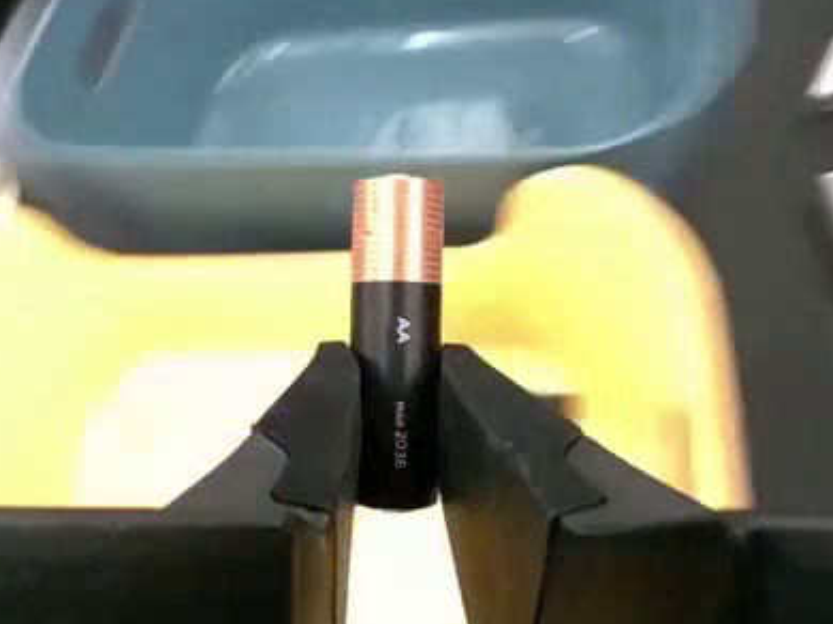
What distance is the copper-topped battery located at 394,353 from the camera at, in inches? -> 4in
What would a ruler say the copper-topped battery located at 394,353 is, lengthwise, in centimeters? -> 5cm
